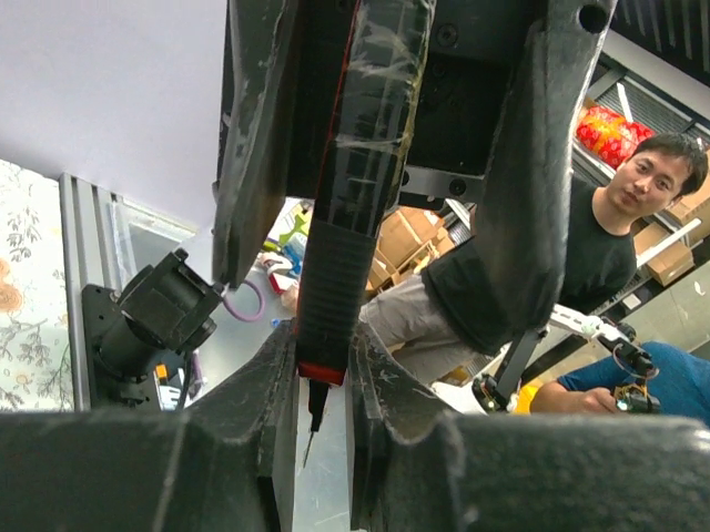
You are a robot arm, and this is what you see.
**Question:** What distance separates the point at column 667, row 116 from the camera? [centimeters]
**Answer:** 404.5 cm

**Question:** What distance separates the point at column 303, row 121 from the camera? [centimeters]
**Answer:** 14.9 cm

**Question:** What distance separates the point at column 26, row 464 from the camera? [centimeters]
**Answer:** 3.0 cm

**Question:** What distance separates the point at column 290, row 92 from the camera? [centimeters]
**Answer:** 13.1 cm

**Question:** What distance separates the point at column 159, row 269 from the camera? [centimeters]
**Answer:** 42.8 cm

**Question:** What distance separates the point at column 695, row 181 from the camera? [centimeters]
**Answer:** 135.3 cm

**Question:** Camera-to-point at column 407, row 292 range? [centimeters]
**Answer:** 163.2 cm

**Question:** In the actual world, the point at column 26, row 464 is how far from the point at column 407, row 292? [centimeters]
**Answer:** 161.6 cm

